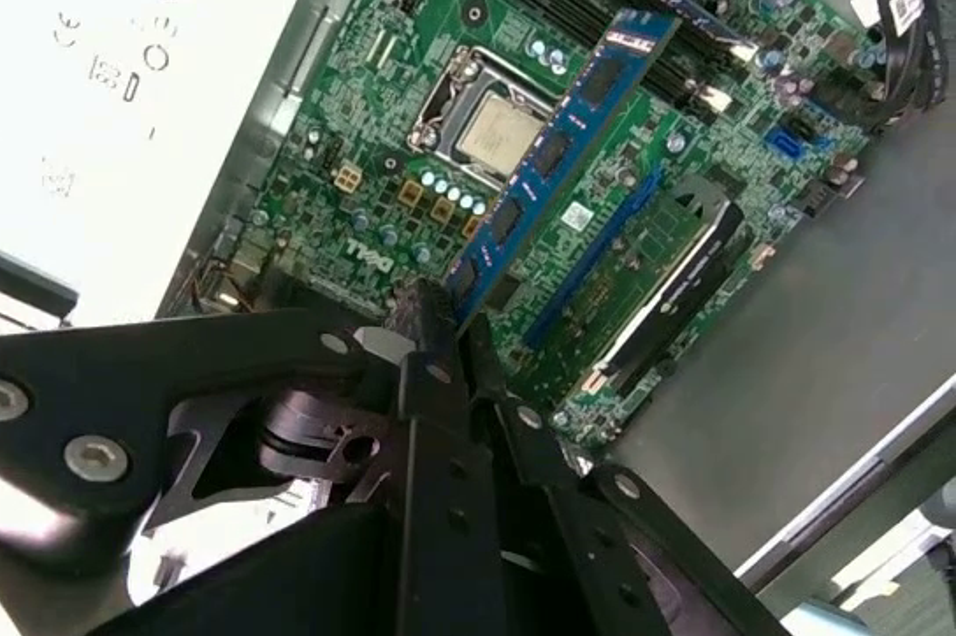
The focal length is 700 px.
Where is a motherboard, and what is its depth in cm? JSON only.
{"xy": [434, 118], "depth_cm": 32.0}
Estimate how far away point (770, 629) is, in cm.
10.2
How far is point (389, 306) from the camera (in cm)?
37.1
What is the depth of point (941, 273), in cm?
27.0
